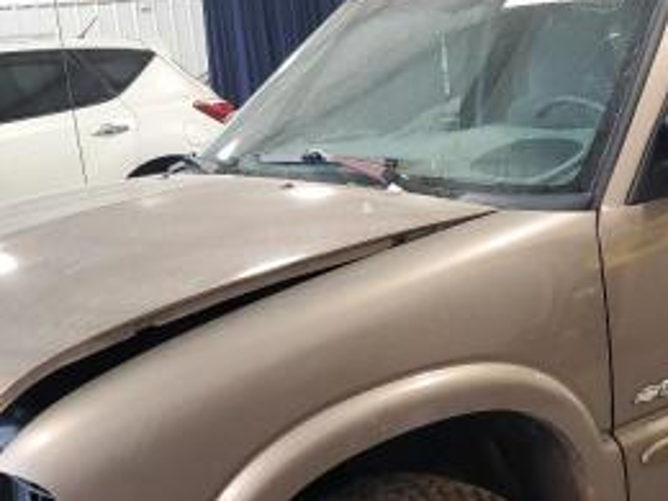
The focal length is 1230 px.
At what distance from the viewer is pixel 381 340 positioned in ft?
6.69

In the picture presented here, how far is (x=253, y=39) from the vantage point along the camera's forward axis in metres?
11.5

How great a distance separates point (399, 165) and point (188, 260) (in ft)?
2.22

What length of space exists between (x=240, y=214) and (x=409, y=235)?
0.37 m

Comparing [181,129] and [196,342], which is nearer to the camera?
[196,342]

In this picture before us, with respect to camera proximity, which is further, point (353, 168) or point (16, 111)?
point (16, 111)

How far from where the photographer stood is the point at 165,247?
227 centimetres

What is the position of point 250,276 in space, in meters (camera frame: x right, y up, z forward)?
(-0.14, -0.04, 2.06)

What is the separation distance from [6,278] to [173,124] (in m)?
5.65

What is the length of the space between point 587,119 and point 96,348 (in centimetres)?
113

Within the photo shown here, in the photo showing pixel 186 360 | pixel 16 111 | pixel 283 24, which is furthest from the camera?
pixel 283 24

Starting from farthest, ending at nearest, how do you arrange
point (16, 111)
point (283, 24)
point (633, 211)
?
point (283, 24)
point (16, 111)
point (633, 211)

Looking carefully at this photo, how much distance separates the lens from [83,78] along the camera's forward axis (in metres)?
7.81

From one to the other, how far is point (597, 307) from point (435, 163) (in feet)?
1.80

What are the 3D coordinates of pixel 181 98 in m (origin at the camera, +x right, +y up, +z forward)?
(-0.95, 0.95, 8.02)

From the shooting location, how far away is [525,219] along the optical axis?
2.29 m

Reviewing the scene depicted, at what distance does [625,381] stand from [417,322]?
514mm

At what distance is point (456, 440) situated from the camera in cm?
240

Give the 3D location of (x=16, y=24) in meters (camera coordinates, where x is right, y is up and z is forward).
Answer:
(-3.35, 2.40, 13.83)

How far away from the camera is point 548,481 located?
93.0 inches

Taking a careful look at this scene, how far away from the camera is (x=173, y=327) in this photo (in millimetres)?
2036

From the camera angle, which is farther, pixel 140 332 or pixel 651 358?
pixel 651 358

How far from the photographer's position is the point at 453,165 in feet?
8.58
